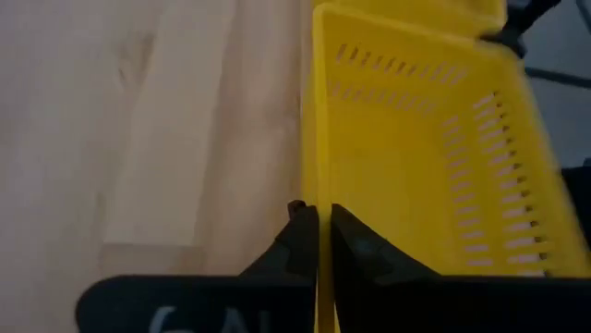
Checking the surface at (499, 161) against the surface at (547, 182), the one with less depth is the surface at (547, 182).
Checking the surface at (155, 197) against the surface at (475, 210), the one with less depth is the surface at (155, 197).
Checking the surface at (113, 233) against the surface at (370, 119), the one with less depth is the surface at (113, 233).
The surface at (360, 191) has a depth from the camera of 188 millimeters.
